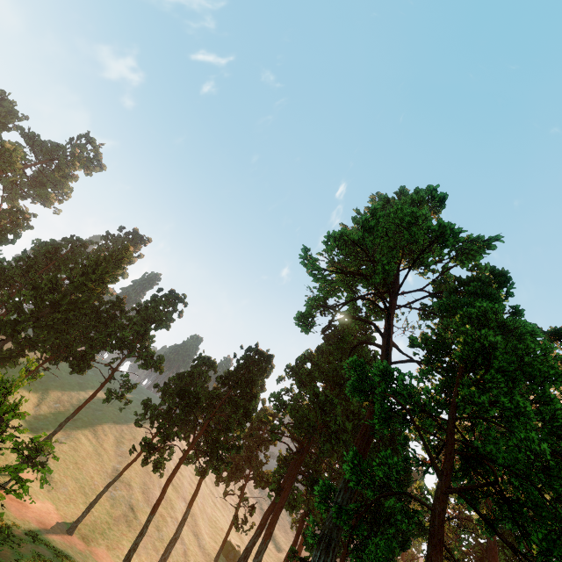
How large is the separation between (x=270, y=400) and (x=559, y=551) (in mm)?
26531

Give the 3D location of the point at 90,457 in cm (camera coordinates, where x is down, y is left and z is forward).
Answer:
(3040, 3267, 4828)

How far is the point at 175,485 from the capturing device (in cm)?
5838

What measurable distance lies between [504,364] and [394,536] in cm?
1672

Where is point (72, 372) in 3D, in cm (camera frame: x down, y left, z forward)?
(1312, 2983, 4019)

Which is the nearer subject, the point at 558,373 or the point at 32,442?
the point at 558,373

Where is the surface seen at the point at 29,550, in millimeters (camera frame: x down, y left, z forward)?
(21027, 19655, 21953)

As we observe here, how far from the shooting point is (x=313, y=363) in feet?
113

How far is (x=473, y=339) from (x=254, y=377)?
23371 millimetres

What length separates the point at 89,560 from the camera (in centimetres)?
2756

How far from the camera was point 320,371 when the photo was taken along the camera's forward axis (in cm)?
3225

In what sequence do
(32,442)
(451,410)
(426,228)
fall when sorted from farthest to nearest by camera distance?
(426,228)
(32,442)
(451,410)

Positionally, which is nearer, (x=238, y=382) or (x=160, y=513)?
(x=238, y=382)

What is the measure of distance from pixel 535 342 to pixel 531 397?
6297 mm

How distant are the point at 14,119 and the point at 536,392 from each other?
107 meters

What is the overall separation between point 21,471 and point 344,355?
3049 cm

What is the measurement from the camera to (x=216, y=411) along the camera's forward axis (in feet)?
94.0

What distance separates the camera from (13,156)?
5275 cm

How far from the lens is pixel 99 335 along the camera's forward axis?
127 ft

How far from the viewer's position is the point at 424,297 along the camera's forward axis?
2725cm

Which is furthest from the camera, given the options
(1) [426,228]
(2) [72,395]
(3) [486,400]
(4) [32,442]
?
(2) [72,395]

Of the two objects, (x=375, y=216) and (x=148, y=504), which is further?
(x=148, y=504)

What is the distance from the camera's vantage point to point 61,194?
6694 centimetres
